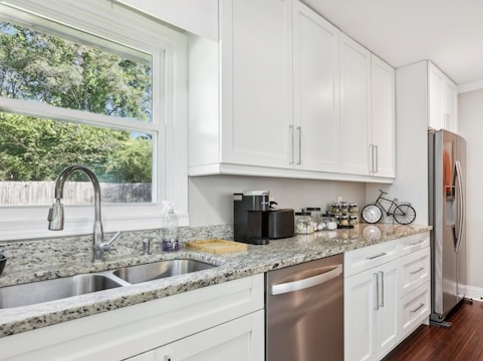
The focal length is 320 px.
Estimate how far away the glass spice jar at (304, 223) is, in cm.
236.9
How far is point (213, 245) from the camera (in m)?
1.676
